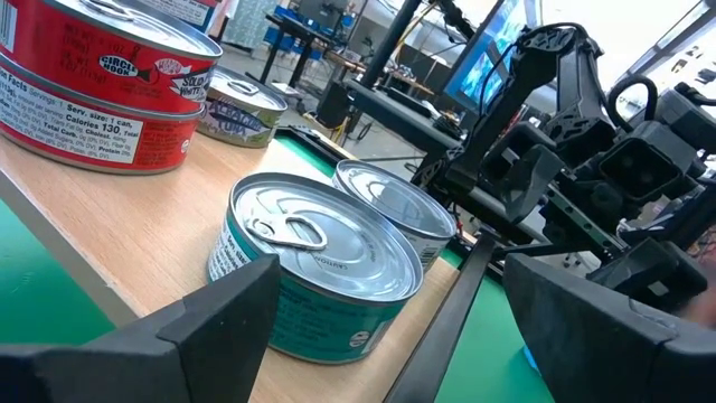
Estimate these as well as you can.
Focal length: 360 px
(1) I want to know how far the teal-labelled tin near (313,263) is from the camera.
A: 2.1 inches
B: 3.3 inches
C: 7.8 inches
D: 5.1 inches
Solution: D
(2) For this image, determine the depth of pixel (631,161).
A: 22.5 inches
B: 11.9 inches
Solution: B
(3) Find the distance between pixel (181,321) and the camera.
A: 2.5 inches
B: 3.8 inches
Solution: A
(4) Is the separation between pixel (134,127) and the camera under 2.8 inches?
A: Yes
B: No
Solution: B
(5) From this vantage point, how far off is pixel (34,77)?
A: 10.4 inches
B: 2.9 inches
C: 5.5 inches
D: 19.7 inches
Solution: C
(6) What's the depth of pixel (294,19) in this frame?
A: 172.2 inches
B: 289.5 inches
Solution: A
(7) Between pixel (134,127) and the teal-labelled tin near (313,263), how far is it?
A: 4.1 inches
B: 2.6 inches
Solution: A
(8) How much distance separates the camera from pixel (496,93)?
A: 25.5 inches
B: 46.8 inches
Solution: A
